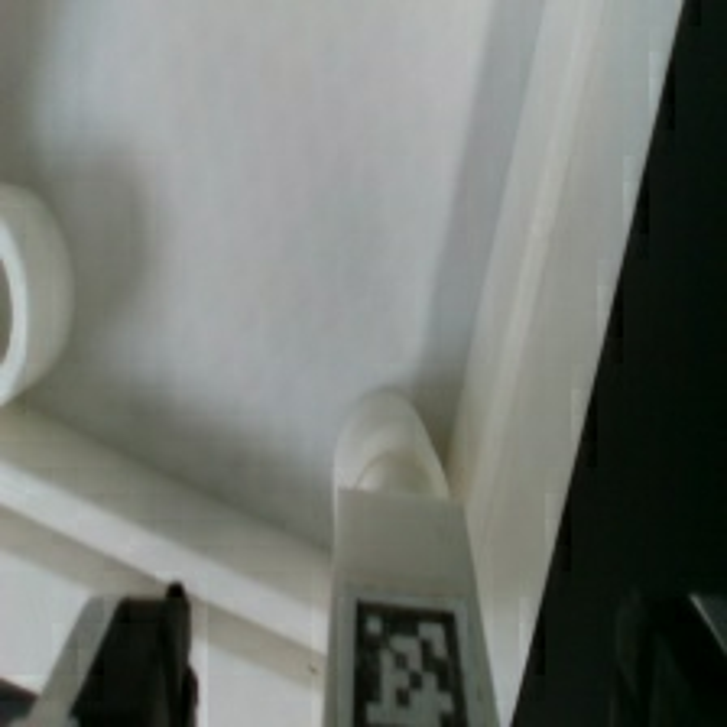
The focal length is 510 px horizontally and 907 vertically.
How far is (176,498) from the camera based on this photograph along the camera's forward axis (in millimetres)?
149

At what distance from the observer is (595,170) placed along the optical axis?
13.6 cm

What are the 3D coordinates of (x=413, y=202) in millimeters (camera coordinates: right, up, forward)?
(14, 27, 156)

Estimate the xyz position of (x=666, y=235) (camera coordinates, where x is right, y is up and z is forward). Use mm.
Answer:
(96, 22, 166)

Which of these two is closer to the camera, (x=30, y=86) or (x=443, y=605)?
(x=443, y=605)

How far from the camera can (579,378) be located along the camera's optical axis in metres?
0.142

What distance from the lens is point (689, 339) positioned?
17.0 cm

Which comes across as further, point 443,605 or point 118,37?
point 118,37

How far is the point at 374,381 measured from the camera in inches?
6.30

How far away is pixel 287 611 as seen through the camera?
13.9 cm

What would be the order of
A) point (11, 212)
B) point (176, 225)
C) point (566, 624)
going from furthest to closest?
point (566, 624), point (176, 225), point (11, 212)

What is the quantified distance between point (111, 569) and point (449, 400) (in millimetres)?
100

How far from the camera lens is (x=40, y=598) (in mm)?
133

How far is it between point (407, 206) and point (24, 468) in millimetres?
110

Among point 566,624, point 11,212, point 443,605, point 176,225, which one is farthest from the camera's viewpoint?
point 566,624

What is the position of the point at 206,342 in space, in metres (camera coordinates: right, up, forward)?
(-0.049, 0.003, 0.153)

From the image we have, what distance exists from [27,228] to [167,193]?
3.4cm

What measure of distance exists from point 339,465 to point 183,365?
50 millimetres

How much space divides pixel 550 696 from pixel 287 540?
0.099 m

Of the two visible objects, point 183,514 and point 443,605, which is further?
point 183,514

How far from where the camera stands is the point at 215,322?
0.502ft

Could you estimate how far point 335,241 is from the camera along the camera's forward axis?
15.5cm

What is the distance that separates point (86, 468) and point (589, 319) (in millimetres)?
139
